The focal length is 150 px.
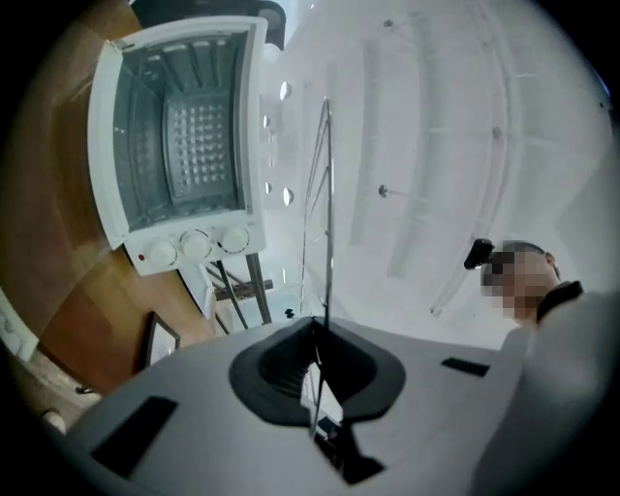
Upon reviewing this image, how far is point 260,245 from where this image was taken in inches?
9.91

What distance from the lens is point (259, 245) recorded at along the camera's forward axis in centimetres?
25.1

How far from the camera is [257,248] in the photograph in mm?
252

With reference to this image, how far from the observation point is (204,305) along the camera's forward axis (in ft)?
1.593

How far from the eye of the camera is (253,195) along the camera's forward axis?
0.212 meters
